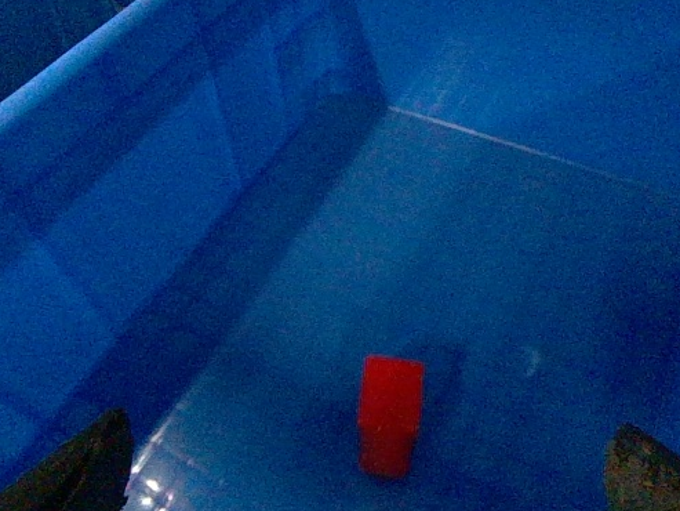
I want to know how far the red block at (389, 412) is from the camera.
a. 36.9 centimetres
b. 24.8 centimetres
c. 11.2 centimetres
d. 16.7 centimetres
b. 24.8 centimetres
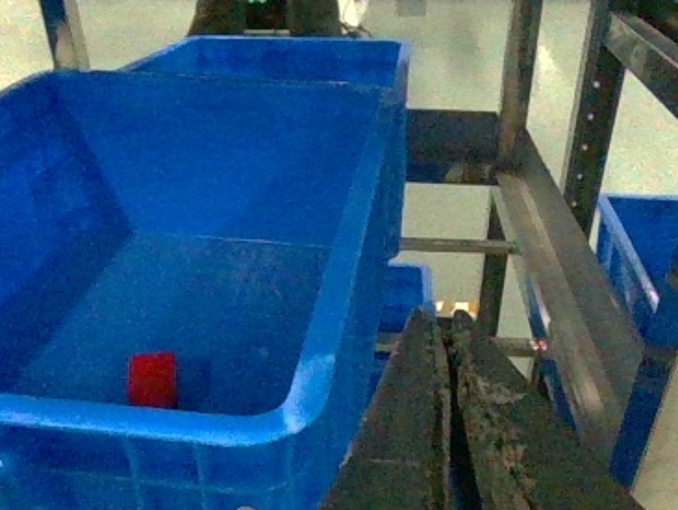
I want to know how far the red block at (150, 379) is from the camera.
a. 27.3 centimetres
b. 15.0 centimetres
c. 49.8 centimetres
c. 49.8 centimetres
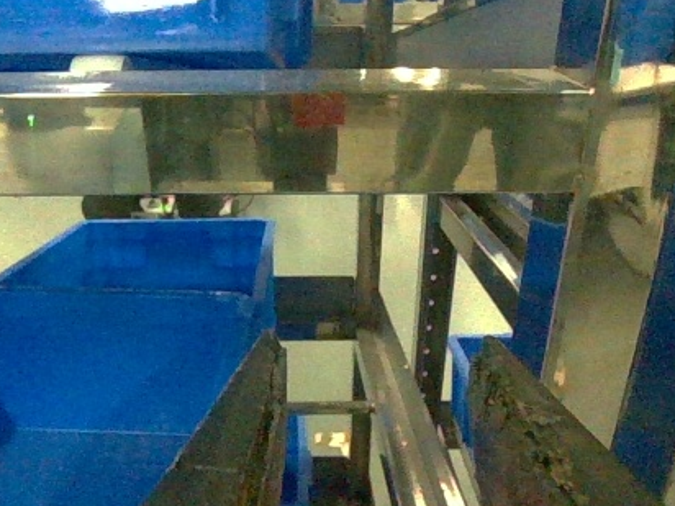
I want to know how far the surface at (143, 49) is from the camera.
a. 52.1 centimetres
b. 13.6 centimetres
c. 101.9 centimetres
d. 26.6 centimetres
d. 26.6 centimetres
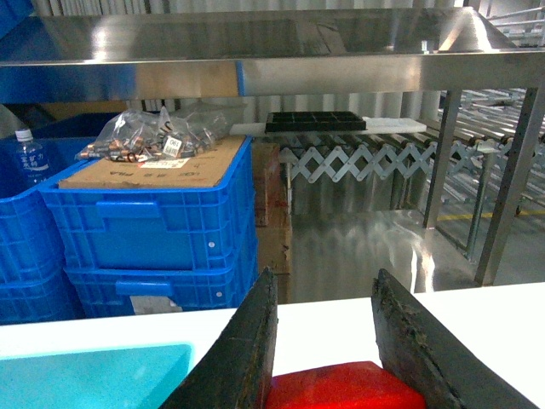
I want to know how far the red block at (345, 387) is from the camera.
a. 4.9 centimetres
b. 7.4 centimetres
b. 7.4 centimetres
